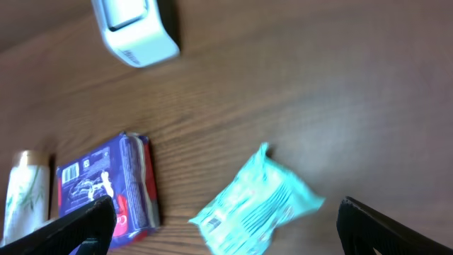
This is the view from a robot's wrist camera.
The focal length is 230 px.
Which would be closer to the fingertips, the packet at x=112, y=172 or the gold cap?
packet
